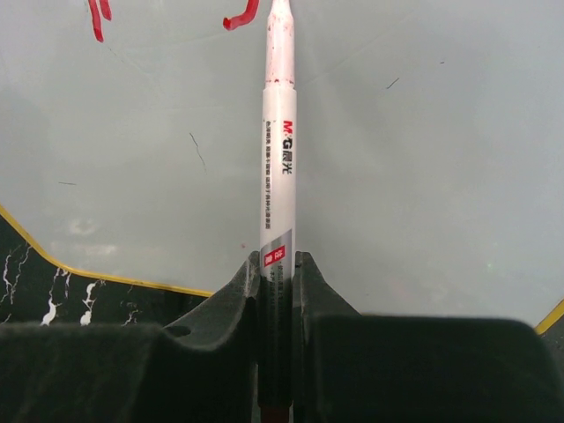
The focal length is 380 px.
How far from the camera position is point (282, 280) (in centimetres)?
10.8

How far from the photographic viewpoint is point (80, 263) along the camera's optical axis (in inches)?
11.36

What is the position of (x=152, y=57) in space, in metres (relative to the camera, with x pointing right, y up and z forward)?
(-0.047, 0.056, 0.142)

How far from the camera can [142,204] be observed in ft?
0.701

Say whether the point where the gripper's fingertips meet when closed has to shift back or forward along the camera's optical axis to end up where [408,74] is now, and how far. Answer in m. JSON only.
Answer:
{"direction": "back", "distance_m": 0.026}

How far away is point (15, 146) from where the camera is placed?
7.88 inches

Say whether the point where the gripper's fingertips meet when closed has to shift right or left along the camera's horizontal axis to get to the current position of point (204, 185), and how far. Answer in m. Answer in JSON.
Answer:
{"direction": "left", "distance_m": 0.038}

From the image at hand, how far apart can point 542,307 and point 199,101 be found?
21.1 cm

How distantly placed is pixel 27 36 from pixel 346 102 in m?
0.122

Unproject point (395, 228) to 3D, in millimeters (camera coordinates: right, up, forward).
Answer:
(55, -8, 181)

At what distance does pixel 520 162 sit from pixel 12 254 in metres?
0.389

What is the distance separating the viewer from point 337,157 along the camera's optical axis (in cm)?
15.4

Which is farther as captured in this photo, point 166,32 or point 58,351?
point 166,32

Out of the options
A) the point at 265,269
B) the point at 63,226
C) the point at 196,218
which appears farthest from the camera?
the point at 63,226

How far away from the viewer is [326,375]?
0.031 meters

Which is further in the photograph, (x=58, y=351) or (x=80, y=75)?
(x=80, y=75)

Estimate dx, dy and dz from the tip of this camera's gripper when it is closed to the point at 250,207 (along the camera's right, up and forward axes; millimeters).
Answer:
(-15, 21, 46)

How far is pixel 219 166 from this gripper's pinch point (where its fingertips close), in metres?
0.056

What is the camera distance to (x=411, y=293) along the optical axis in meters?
0.222

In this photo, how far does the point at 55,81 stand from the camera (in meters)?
0.161

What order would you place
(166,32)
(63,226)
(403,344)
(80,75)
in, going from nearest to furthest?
(403,344) → (166,32) → (80,75) → (63,226)

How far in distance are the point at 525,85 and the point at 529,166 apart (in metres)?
0.036

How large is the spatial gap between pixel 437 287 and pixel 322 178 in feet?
0.335

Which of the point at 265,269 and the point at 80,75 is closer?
the point at 265,269

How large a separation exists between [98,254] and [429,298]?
22.2 centimetres

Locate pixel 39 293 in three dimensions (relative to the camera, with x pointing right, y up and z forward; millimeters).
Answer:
(-208, -71, 335)

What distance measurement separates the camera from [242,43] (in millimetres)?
130
